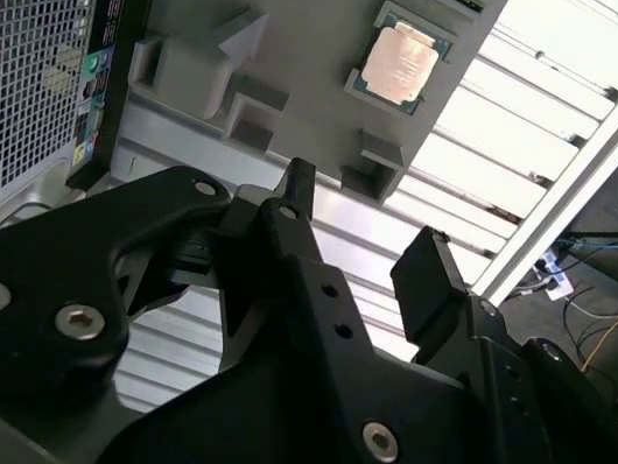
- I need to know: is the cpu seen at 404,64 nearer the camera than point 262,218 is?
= Nope
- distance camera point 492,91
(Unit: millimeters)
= 336
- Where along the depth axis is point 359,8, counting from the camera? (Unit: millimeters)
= 310
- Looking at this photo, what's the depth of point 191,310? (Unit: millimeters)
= 473
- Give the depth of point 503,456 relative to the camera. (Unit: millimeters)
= 68
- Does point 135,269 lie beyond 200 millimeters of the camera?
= Nope
